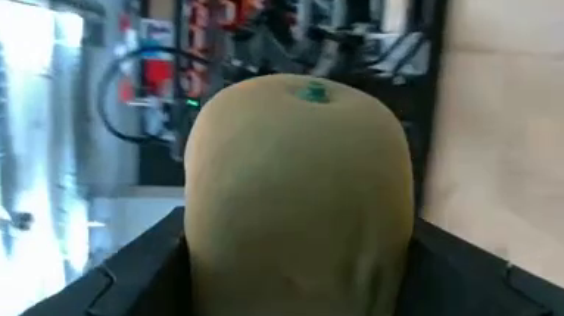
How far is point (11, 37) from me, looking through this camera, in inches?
126.2 in

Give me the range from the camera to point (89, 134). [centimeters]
437.8 cm

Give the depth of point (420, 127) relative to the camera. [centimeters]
59.8 cm

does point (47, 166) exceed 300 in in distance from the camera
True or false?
False

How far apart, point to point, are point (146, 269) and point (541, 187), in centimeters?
42.1 cm

